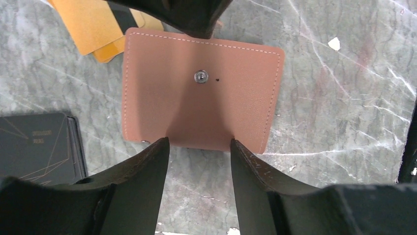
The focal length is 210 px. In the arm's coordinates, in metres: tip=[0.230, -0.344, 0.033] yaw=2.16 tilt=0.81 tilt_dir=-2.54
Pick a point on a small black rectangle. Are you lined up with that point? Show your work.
Small black rectangle: pixel (37, 147)
Going straight down, the gripper lands at: (199, 142)
Offset right in the image: about -0.128 m
Offset up in the image: about -0.008 m
Image right, in the arm's axes = (cos(yaw), sin(yaw)) = (cos(2.16), sin(2.16)) = (-0.556, 0.831)
Image up, in the arm's axes = (-sin(yaw), cos(yaw)) = (-0.831, -0.556)
Move = offset right * image right + offset up * image up = -0.128 * (-0.556, 0.831) + (-0.008) * (-0.831, -0.556) = (0.078, -0.102) m
Target = tip + move = (0.230, -0.344) + (0.078, -0.102) = (0.308, -0.446) m
Distance to move = sqrt(0.078^2 + (-0.102)^2) = 0.128 m
Lined up (within 0.02 m)? 0.128 >= 0.02, so no
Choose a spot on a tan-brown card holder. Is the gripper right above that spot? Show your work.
Tan-brown card holder: pixel (201, 93)
Going straight down, the gripper lands at: (199, 142)
Offset right in the image: about 0.002 m
Offset up in the image: about 0.035 m
Image right, in the arm's axes = (cos(yaw), sin(yaw)) = (cos(2.16), sin(2.16)) = (-0.556, 0.831)
Image up, in the arm's axes = (-sin(yaw), cos(yaw)) = (-0.831, -0.556)
Move = offset right * image right + offset up * image up = 0.002 * (-0.556, 0.831) + 0.035 * (-0.831, -0.556) = (-0.030, -0.018) m
Target = tip + move = (0.230, -0.344) + (-0.030, -0.018) = (0.200, -0.362) m
Distance to move = sqrt((-0.030)^2 + (-0.018)^2) = 0.035 m
Lined up (within 0.02 m)? 0.035 >= 0.02, so no
